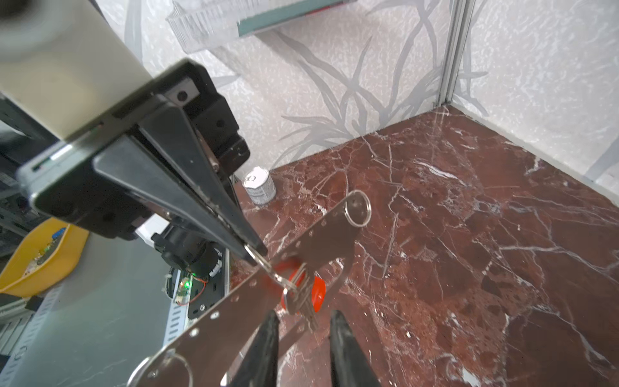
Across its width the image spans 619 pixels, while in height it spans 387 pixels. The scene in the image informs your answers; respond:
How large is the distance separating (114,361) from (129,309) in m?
0.092

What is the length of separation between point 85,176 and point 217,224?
0.065 meters

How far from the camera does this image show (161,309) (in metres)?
0.458

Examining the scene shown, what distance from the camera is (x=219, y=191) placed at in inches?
3.94

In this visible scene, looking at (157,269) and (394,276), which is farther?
(157,269)

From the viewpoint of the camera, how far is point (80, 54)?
0.095 m

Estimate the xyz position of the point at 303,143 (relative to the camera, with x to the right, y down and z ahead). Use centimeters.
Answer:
(0.7, -15.8, 72.2)

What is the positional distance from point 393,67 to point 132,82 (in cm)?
68.2

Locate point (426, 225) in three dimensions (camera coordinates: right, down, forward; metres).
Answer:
(0.247, 0.057, 0.433)

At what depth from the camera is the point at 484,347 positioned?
29.8 centimetres

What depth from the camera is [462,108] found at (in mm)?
644

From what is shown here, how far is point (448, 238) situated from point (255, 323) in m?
0.412

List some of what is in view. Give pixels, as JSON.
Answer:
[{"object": "keys", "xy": [323, 239]}, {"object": "keyring", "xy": [291, 299]}]

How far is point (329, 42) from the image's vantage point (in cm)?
55.2

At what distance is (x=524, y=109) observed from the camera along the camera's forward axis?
1.654ft

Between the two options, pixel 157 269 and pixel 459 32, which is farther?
pixel 459 32

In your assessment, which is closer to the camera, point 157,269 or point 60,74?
point 60,74

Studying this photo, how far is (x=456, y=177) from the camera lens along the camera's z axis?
487 millimetres
